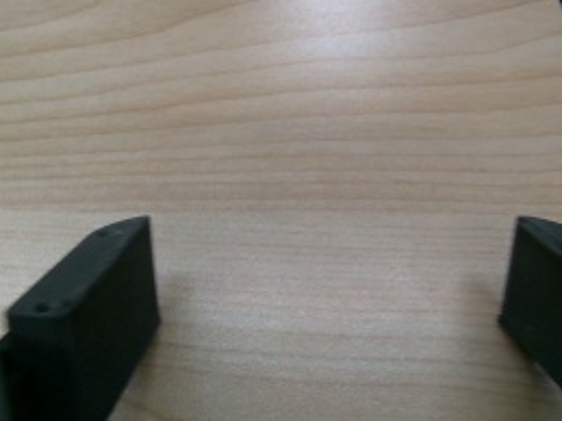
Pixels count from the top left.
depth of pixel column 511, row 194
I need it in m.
approx. 0.119 m
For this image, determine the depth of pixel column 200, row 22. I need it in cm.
approx. 15.2 cm
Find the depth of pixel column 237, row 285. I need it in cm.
approx. 10.8 cm
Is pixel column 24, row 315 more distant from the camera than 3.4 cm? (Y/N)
Y
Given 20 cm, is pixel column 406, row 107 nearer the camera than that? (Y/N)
Y
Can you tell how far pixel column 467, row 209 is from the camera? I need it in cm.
approx. 11.7 cm
